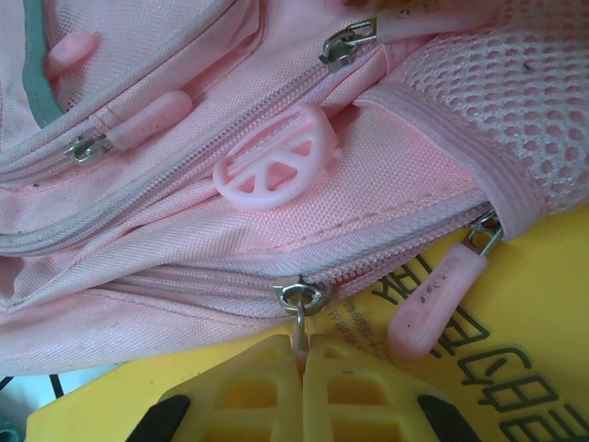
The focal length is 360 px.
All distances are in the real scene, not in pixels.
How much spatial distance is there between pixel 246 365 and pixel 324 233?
1.38 inches

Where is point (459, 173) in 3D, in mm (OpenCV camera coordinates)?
(37, -12, 82)

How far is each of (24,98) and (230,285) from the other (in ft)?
0.38

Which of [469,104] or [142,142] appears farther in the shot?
[142,142]

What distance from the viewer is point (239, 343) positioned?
109mm

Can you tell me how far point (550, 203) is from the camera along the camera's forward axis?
0.253 feet

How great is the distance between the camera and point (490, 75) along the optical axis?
0.08 meters

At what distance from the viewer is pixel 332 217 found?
0.09 meters

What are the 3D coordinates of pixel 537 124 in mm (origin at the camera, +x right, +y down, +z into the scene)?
(51, -21, 75)

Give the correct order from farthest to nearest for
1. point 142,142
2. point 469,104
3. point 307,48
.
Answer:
point 142,142 → point 307,48 → point 469,104

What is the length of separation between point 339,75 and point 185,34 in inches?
2.03

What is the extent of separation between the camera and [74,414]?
0.12m

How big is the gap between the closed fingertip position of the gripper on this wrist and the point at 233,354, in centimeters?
2.6

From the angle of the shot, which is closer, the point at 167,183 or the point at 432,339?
the point at 432,339

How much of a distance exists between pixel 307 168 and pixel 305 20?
51 mm

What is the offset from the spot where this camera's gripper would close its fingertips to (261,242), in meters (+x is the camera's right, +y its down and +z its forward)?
(-0.011, -0.030, 0.003)

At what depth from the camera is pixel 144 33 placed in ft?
0.43

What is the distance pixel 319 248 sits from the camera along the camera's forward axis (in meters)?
0.09

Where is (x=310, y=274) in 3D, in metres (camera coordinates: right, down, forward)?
(0.004, 0.013, 0.093)

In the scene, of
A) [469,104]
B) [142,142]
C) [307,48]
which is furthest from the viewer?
[142,142]

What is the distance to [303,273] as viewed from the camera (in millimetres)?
93

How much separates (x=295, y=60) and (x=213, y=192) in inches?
1.74

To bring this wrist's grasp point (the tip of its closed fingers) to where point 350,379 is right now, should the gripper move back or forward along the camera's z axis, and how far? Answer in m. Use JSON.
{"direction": "back", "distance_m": 0.023}

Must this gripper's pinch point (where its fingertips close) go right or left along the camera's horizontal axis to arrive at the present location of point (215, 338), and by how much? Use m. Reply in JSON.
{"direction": "left", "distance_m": 0.024}

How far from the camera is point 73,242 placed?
0.398ft

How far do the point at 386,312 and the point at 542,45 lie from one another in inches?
2.85

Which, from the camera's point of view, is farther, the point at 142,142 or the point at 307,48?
the point at 142,142
